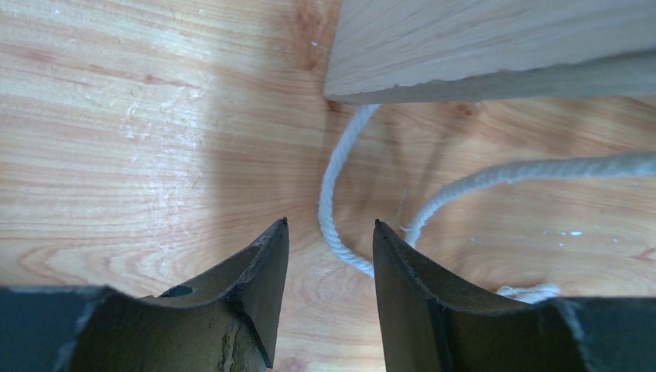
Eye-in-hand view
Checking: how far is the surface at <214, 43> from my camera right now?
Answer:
13.8cm
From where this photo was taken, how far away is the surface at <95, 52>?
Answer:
12.8cm
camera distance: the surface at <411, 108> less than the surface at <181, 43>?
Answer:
no
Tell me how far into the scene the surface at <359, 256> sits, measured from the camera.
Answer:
17.8cm
